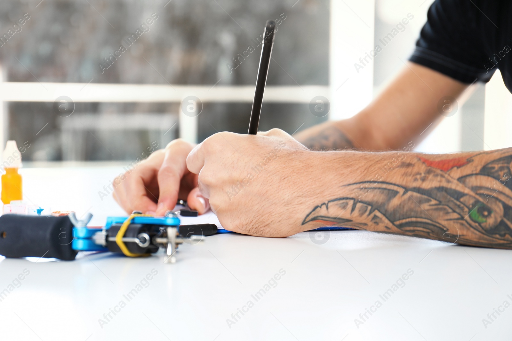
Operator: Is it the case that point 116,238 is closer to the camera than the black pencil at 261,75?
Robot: yep
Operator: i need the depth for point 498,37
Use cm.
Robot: 73.0cm
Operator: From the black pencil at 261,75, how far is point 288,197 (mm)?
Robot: 133mm
